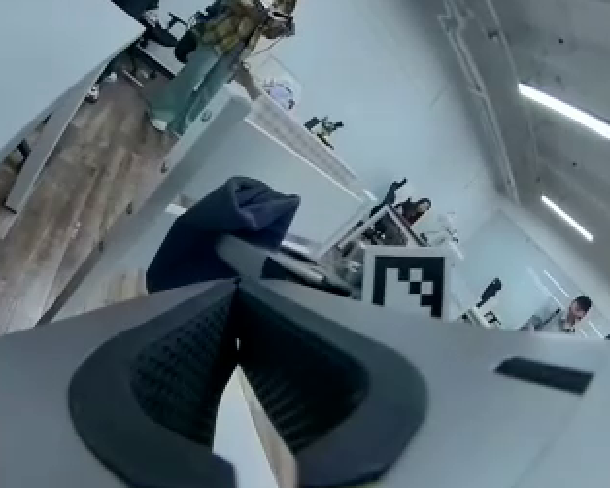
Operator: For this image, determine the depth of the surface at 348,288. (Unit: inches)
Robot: 8.7 in
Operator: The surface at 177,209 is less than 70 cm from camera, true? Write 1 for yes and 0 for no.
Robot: 1
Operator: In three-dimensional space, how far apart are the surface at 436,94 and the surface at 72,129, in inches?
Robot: 172.3 in
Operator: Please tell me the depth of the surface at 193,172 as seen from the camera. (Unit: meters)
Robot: 0.243 m
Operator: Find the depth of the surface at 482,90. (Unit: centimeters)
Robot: 336.9 cm
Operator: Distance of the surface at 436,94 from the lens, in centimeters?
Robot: 378.3 cm
